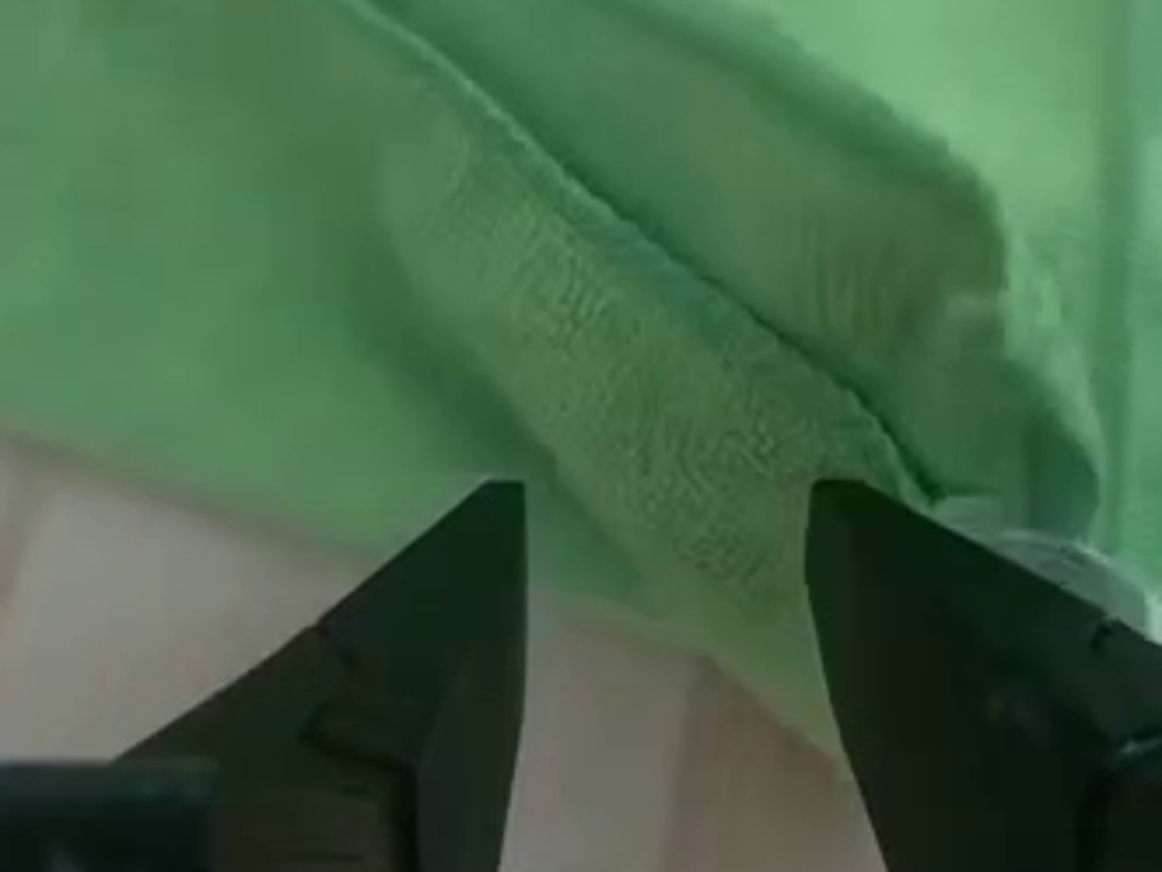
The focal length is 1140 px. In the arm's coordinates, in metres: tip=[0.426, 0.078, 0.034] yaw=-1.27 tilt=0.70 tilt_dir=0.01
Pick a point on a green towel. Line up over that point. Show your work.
Green towel: pixel (467, 85)
Where the gripper would land: (561, 561)
Error right in the picture ≈ -0.017 m
Error up in the picture ≈ 0.061 m
Picture right, in the arm's axes = (cos(yaw), sin(yaw)) = (cos(-1.27), sin(-1.27)) = (0.296, -0.955)
Picture up, in the arm's axes = (-sin(yaw), cos(yaw)) = (0.955, 0.296)
Move = error right × picture right + error up × picture up = -0.017 × (0.296, -0.955) + 0.061 × (0.955, 0.296) = (0.053, 0.034) m
New position = tip + move = (0.426, 0.078) + (0.053, 0.034) = (0.479, 0.112) m
Distance to move = √(0.053² + 0.034²) = 0.063 m
Already lined up (within 0.02 m)? 0.063 ≥ 0.02, so no
